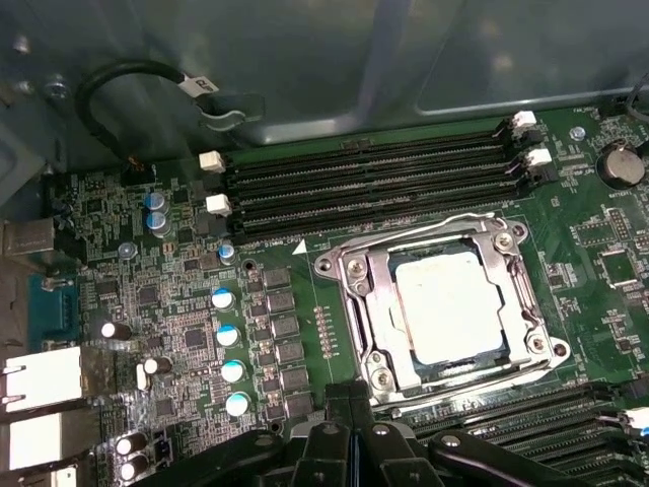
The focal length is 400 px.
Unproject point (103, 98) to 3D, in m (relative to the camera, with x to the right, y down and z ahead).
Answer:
(-0.078, -0.053, 0.142)

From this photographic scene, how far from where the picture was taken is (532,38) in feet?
0.525

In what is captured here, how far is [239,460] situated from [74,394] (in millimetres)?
66

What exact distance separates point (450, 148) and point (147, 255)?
0.491ft

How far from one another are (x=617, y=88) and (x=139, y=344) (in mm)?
265

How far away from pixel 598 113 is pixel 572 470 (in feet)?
0.587

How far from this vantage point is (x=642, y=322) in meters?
0.184

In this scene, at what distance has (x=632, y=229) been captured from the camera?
19.8 centimetres

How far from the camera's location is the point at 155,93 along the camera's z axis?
0.147m

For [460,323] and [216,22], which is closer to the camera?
[216,22]

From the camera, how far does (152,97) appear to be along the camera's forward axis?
0.489ft

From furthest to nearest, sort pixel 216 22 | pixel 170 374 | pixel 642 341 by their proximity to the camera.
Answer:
pixel 642 341 → pixel 170 374 → pixel 216 22

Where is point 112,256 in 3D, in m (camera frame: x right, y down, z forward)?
(-0.090, 0.004, 0.170)

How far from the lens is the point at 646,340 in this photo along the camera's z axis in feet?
0.596

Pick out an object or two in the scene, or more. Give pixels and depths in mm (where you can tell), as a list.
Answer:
- silvery cpu cover (372, 309): 169 mm
- black cable (106, 72)

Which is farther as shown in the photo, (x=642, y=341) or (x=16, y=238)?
(x=642, y=341)

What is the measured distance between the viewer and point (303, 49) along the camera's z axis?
14.5cm

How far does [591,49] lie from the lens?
0.174m
